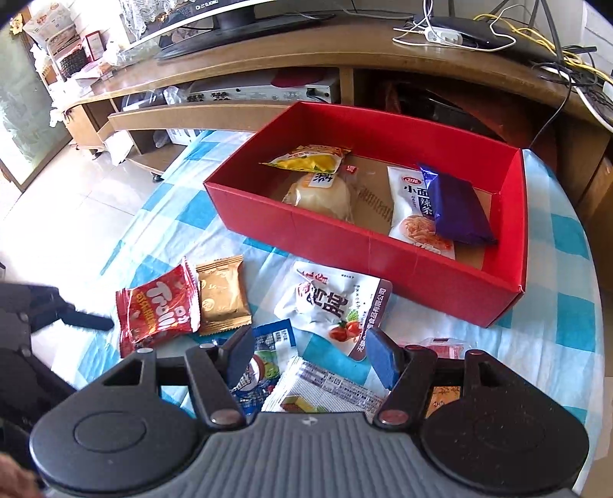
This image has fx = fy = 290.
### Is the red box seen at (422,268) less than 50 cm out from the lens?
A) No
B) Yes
B

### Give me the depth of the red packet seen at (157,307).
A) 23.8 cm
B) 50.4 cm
A

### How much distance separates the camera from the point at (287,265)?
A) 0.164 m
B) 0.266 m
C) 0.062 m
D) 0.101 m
B

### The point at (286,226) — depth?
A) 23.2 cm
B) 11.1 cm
A

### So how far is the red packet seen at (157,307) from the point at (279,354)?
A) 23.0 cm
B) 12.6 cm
B

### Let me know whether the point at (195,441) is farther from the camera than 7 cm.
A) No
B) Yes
A

